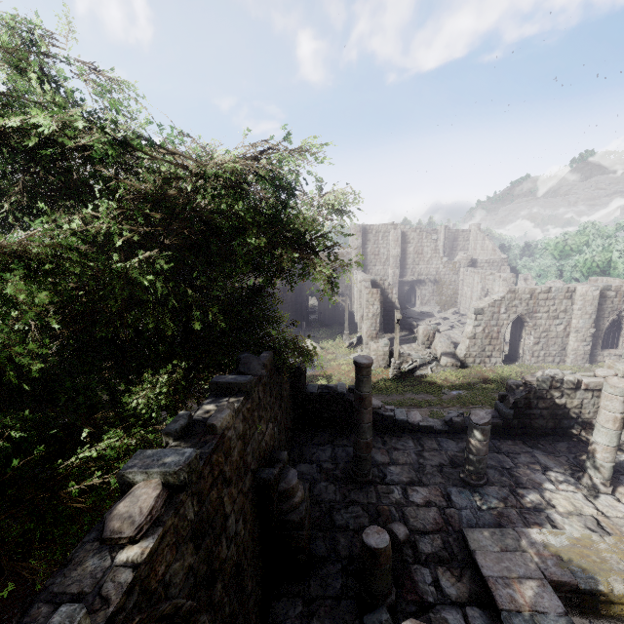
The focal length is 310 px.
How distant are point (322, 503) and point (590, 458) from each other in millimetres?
7960

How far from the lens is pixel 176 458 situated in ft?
12.3

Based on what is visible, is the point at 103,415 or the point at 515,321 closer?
the point at 103,415

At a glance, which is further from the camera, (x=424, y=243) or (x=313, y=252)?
(x=424, y=243)

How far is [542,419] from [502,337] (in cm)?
1281

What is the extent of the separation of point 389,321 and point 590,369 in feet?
53.6

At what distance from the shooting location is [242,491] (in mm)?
5492

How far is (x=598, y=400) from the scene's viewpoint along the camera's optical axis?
11.3 m

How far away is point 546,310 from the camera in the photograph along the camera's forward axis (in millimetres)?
22406

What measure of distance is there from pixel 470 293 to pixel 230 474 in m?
40.6

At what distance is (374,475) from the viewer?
1009cm

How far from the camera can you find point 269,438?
7352 millimetres

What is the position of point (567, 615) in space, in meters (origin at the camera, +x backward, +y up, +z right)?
(-5.87, -5.72, 4.82)

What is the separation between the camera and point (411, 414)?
12547 mm

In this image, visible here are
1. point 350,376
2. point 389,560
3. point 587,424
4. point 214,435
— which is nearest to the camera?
point 214,435

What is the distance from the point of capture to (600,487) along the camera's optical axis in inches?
355

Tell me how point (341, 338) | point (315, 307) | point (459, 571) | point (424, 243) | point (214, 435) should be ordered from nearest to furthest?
1. point (214, 435)
2. point (459, 571)
3. point (341, 338)
4. point (424, 243)
5. point (315, 307)

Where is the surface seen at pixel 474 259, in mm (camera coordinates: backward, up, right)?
(-41094, 6870, 21382)

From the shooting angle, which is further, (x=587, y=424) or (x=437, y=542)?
(x=587, y=424)

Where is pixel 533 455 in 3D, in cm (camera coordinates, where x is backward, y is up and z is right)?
(-1068, -492, 759)

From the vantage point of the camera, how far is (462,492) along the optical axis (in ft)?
30.3

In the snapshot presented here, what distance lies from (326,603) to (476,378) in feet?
59.3

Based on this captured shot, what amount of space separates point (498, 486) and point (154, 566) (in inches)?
395
